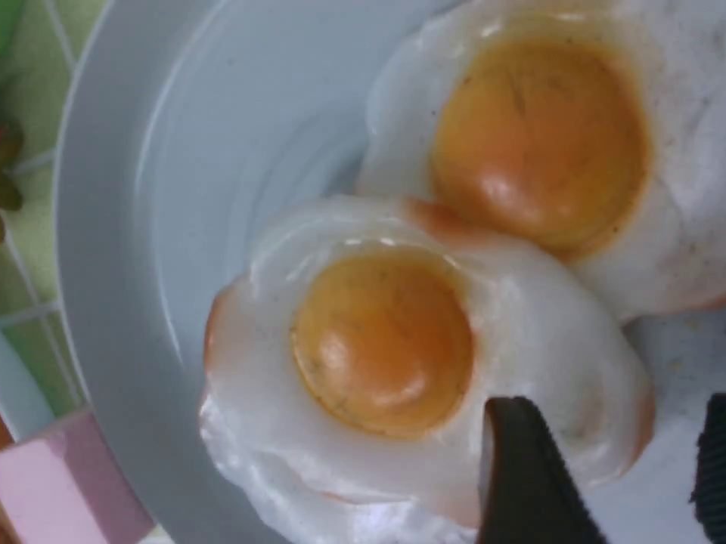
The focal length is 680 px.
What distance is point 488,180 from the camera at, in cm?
12.4 cm
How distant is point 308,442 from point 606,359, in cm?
6.3 cm
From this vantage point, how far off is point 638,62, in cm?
11.3 cm
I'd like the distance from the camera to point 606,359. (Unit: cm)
12.5 cm
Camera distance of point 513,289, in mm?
125 mm
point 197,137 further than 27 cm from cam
No
